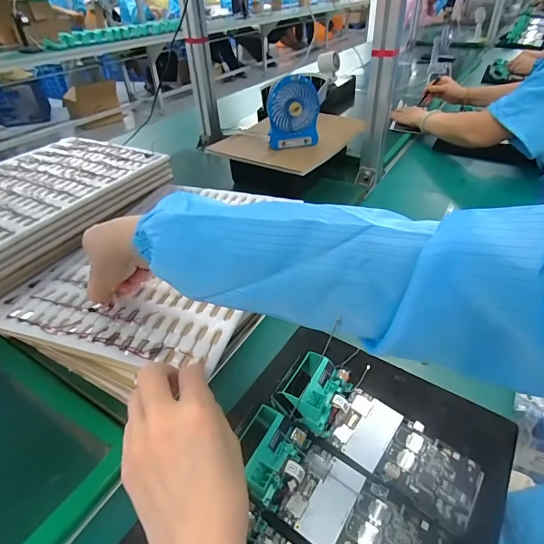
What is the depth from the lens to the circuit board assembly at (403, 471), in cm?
34.7
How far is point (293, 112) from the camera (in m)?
0.726
